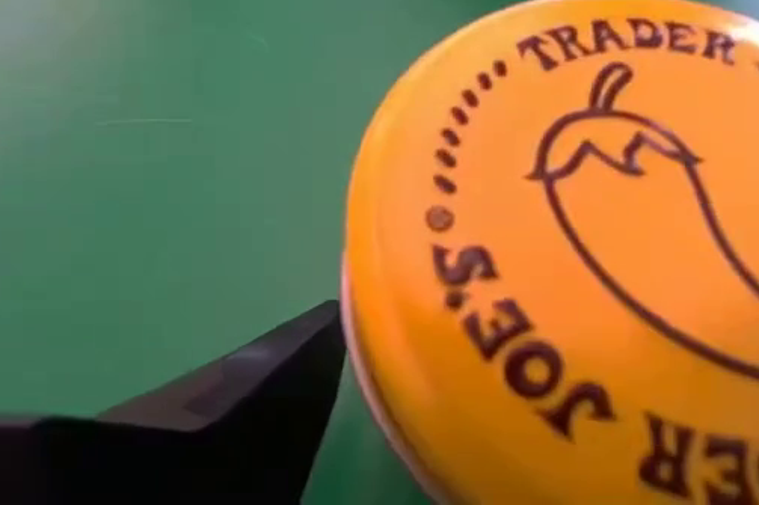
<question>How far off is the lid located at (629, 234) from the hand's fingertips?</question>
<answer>approximately 2.1 inches</answer>
